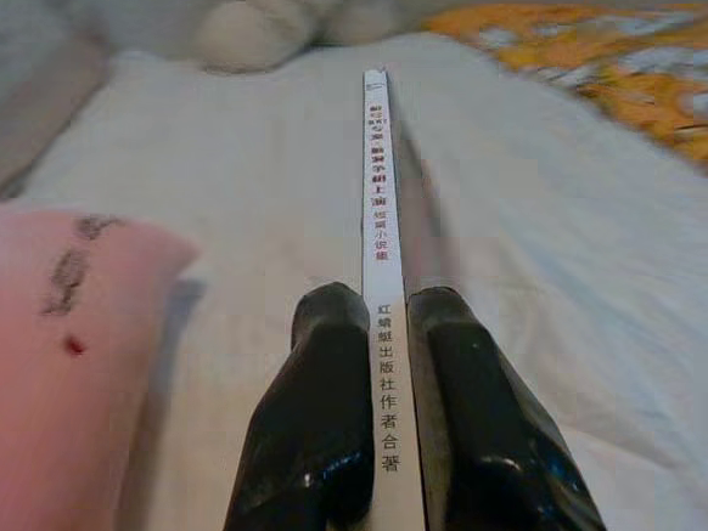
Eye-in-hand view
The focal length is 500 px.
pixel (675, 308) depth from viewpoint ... 37.3 cm
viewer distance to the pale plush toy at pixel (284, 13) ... 94.1 cm
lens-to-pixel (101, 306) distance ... 25.9 cm
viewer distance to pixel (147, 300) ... 30.5 cm
